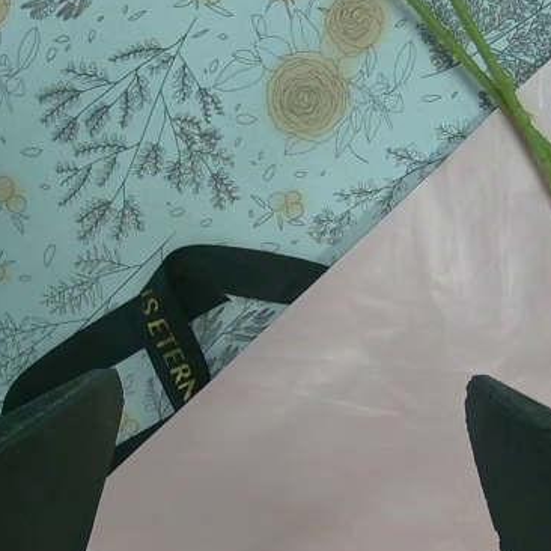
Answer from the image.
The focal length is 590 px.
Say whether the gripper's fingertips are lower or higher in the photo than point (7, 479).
Higher.
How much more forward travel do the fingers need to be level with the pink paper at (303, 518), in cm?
3.8 centimeters.
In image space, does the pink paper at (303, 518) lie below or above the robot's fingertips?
Below.
